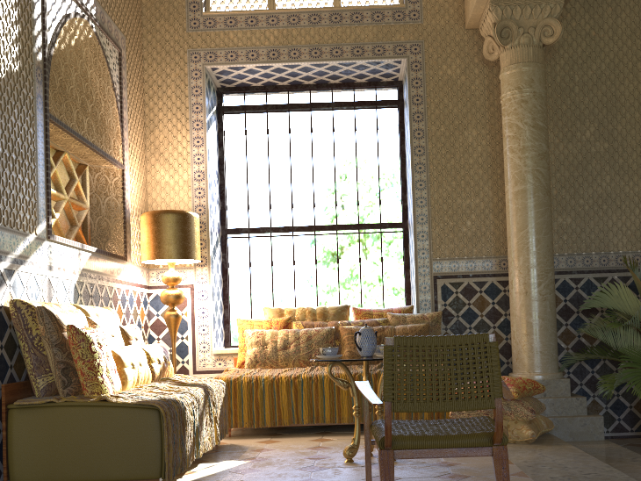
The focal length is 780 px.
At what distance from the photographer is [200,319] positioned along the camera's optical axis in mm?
10694

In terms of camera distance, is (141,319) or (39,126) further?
(141,319)

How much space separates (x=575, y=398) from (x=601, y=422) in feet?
1.32

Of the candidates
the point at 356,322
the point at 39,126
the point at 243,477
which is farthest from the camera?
the point at 356,322

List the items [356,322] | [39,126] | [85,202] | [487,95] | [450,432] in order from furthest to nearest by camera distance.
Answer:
[487,95], [356,322], [85,202], [39,126], [450,432]

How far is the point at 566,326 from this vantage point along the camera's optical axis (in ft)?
34.3

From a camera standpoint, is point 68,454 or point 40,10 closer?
point 68,454

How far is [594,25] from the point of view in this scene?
10.9 meters

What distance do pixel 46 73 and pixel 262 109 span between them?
4795 mm

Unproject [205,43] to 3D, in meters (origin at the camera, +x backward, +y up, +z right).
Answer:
(-11.12, 2.72, -1.60)

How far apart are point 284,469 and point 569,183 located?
6025mm

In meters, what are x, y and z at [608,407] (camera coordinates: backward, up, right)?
(-10.31, -2.27, 3.92)

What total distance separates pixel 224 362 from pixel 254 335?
0.95m

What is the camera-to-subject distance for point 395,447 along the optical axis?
428 cm

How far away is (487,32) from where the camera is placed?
10.4 m

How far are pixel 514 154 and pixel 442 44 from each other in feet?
6.85

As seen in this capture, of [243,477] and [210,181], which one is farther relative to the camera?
[210,181]

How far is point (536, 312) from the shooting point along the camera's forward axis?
959 centimetres

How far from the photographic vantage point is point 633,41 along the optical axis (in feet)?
35.7

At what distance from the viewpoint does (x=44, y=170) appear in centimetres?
735

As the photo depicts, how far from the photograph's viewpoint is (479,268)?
1061 centimetres

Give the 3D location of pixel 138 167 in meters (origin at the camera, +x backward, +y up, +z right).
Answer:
(-10.57, 0.96, -2.42)

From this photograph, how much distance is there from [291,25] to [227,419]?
18.3 feet
